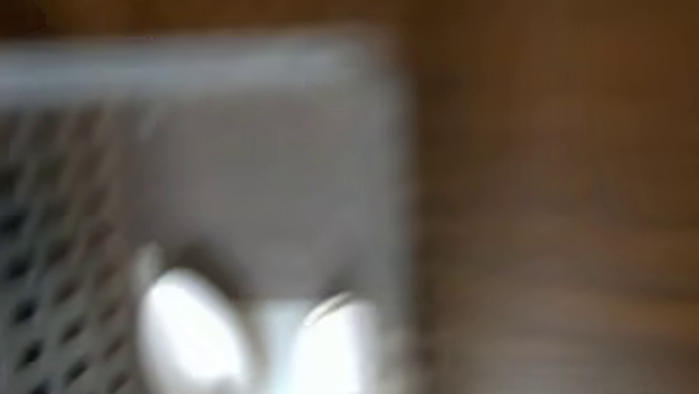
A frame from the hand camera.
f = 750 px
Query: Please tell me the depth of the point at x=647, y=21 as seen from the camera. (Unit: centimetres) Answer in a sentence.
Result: The camera sees the point at x=647, y=21 at a depth of 22.6cm.
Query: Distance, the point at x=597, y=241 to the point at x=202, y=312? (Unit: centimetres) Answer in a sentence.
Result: The direct distance between the point at x=597, y=241 and the point at x=202, y=312 works out to 14.1cm.
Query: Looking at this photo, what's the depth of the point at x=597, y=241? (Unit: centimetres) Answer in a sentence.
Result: The camera's distance to the point at x=597, y=241 comes out to 24.4cm.
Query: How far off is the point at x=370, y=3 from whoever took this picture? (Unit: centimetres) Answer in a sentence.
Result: The camera is separated from the point at x=370, y=3 by 24.9cm.
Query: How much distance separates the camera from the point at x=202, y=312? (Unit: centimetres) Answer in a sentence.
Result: The point at x=202, y=312 is at a depth of 27.4cm.
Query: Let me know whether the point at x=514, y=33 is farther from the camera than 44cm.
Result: no
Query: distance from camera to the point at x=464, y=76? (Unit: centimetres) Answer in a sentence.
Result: In camera coordinates, the point at x=464, y=76 has a depth of 24.5cm.
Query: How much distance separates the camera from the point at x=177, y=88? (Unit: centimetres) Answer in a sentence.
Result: The camera sees the point at x=177, y=88 at a depth of 26.9cm.
